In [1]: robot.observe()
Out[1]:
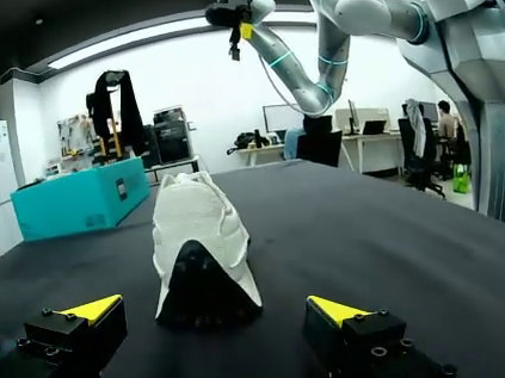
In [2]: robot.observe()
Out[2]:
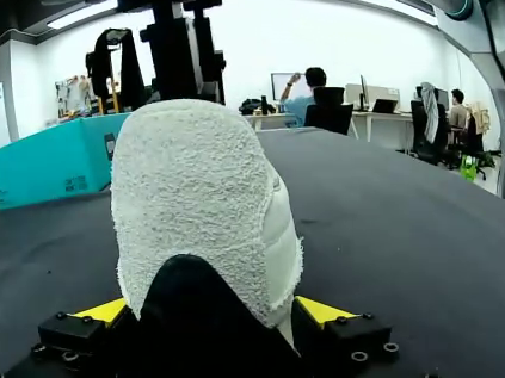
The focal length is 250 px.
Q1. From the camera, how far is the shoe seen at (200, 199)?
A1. 3.2 in

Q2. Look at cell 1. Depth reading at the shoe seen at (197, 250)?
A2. 6.3 in

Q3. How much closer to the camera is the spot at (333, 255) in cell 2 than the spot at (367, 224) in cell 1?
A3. 6.4 in

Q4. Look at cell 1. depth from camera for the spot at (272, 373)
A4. 5.1 in

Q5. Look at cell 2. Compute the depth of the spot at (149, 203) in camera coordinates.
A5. 3.2 in

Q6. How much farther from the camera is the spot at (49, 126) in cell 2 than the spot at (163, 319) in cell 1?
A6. 97.9 in

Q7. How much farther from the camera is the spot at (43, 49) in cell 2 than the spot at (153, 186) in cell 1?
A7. 52.4 in

